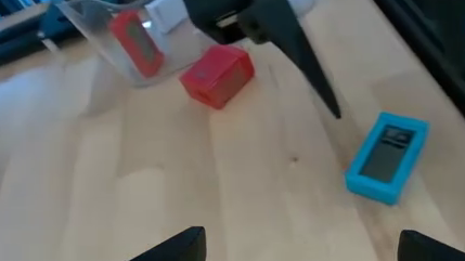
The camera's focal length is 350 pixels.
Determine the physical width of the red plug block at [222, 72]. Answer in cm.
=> Approx. 6.2 centimeters
